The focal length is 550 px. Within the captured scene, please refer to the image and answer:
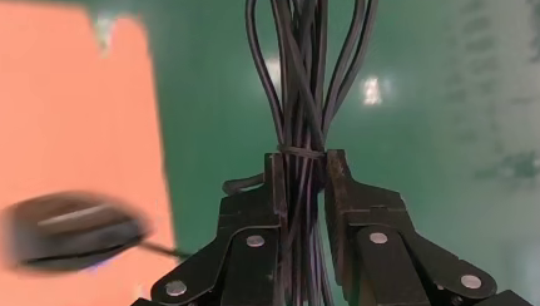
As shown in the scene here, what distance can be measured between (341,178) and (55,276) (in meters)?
0.388

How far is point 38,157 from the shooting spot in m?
0.463

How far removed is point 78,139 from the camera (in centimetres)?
49.5

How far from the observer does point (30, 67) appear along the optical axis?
481 mm

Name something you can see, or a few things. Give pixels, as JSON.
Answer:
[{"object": "bundled cord", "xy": [303, 23]}]

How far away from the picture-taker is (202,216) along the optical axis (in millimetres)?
599

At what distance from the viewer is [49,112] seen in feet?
1.576

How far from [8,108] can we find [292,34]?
0.381 metres

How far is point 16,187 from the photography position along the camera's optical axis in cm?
44.6

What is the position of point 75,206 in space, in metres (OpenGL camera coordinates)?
(-0.171, -0.047, -0.480)

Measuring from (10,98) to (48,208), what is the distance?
0.322ft

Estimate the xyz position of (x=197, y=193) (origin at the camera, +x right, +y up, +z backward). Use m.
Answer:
(-0.079, -0.045, -0.598)

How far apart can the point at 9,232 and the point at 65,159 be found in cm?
7.8

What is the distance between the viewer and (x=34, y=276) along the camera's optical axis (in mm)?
446

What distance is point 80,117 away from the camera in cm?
50.2
